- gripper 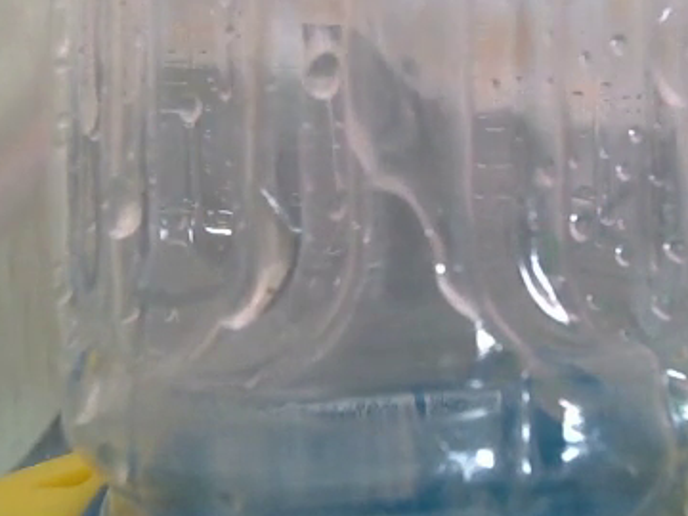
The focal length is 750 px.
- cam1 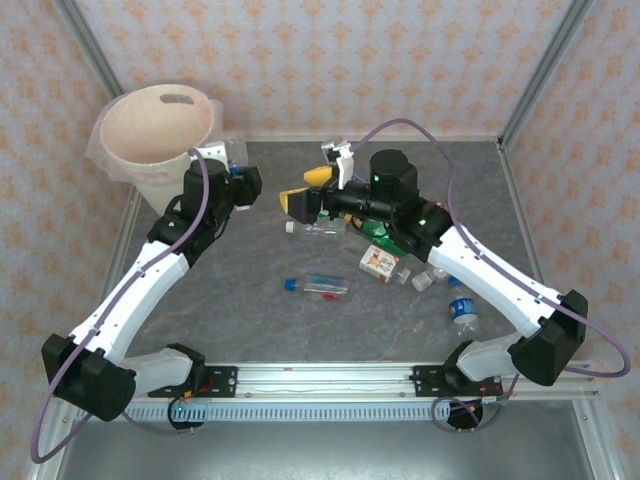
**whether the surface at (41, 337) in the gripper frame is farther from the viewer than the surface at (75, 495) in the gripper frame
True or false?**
True.

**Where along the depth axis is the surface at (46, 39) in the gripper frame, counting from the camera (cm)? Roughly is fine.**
Roughly 17 centimetres.

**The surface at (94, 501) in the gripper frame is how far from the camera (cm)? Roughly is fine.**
Roughly 8 centimetres.

